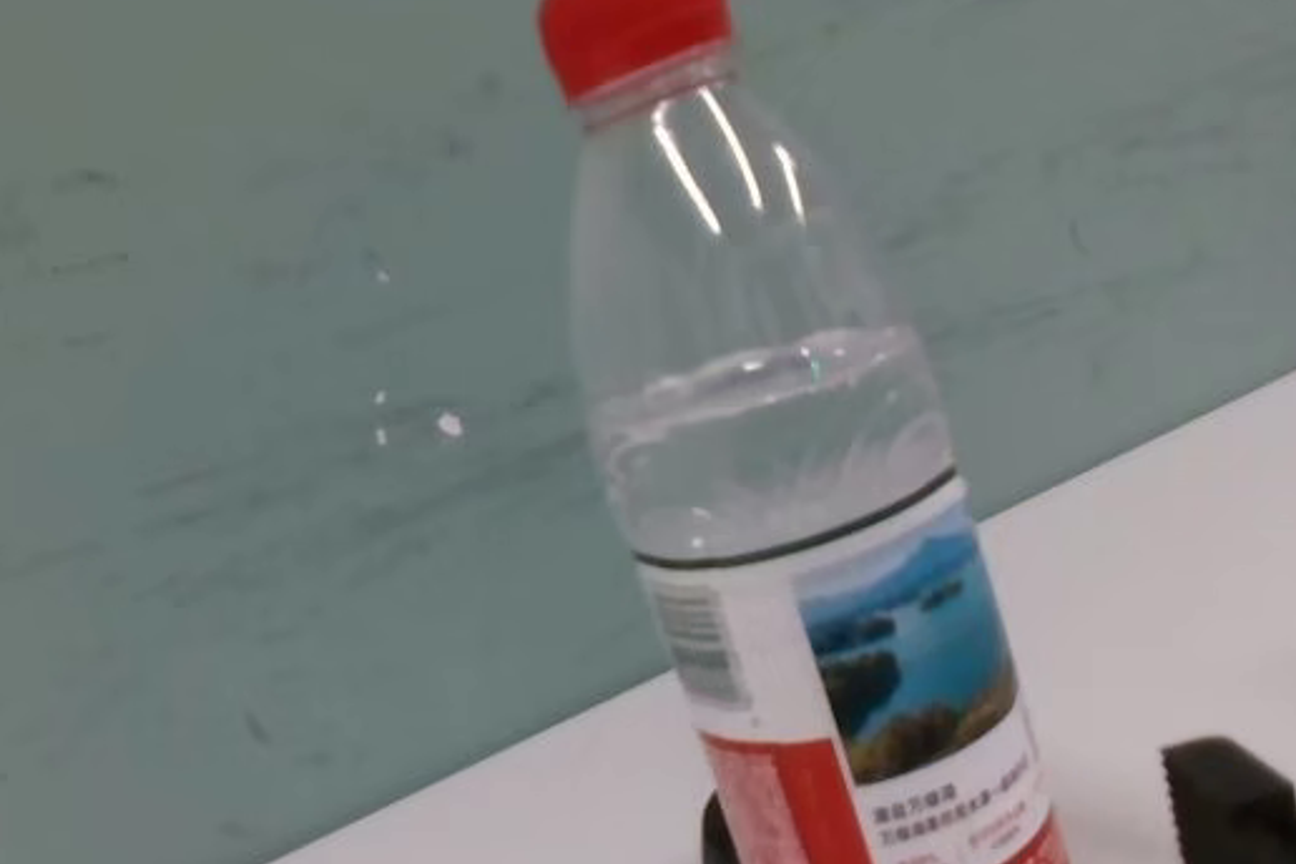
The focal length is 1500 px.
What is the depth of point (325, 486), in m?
0.538
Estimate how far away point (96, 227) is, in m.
0.496
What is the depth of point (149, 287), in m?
0.505
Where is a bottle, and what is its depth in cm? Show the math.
Pixel: (767, 428)
Opposite edges: (623, 534), (948, 439)
Apparent span = √((948 - 623)² + (534 - 439)²) = 339 px
Physical span ≈ 6.0 cm
Depth = focal length · physical span / apparent span = 1500 · 6.0 / 339 = 26.5 cm
